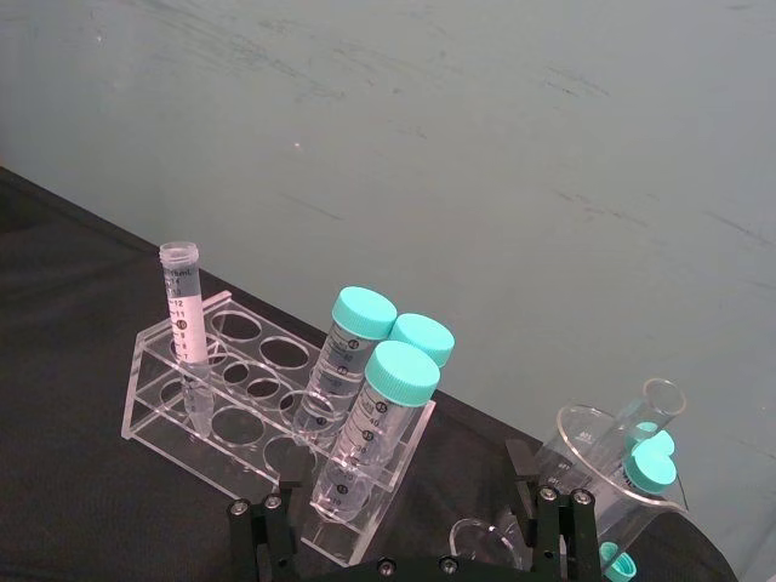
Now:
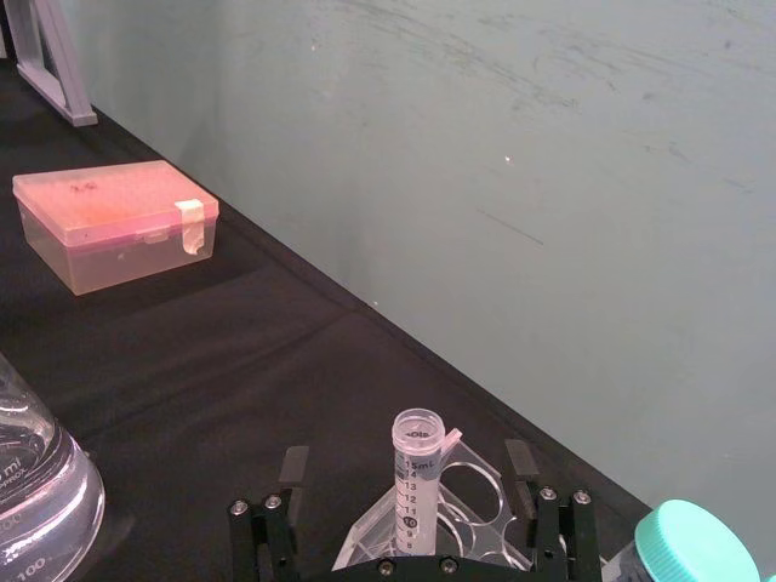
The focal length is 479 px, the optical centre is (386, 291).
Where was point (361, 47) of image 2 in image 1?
[151, 41]
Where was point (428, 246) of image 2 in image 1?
[235, 229]
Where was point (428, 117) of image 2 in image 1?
[223, 107]
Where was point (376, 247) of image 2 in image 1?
[185, 235]
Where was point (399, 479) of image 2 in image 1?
[168, 291]
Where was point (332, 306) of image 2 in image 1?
[130, 251]
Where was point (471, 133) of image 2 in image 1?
[262, 122]
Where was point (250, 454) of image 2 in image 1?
[51, 357]
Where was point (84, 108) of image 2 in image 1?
out of view
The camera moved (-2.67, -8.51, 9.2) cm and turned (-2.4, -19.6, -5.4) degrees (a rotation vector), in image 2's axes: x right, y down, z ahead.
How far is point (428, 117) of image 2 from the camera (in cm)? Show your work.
Match in image 1: (223, 107)
Lens distortion: small
With the camera's turn undone = (223, 107) rotated by (2.4, 19.6, 5.4) degrees = (409, 86)
Disparity in y = 86 - 117 = -31 px
Pixels from centre = 86 - 291 = -205 px
Depth = (focal length * move down - pixels from centre * move ahead) / disparity = (479 * (-8.51) - (-205) * 9.2) / (-31) = (-4076.29 - (-1886)) / (-31) = -2190.29 / (-31) = 70.7 cm
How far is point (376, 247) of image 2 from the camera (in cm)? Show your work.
Match in image 1: (185, 235)
Lens distortion: small
With the camera's turn undone = (185, 235) rotated by (2.4, 19.6, 5.4) degrees = (365, 209)
Disparity in y = 209 - 247 = -38 px
Pixels from centre = 209 - 291 = -82 px
Depth = (focal length * move down - pixels from centre * move ahead) / disparity = (479 * (-8.51) - (-82) * 9.2) / (-38) = (-4076.29 - (-754.4)) / (-38) = -3321.89 / (-38) = 87.4 cm
